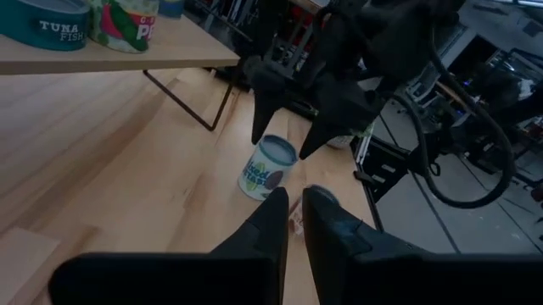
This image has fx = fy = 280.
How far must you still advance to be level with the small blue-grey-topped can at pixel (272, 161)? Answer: 0.262 metres
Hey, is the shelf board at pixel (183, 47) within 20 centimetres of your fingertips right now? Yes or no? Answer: no
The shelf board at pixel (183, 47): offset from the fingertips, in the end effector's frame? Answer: left by 0.129 metres, up by 0.065 metres, forward by 0.289 metres
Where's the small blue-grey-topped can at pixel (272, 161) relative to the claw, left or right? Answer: left
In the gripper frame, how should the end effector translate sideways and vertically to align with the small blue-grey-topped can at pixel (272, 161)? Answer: left by 0.012 metres, down by 0.085 metres
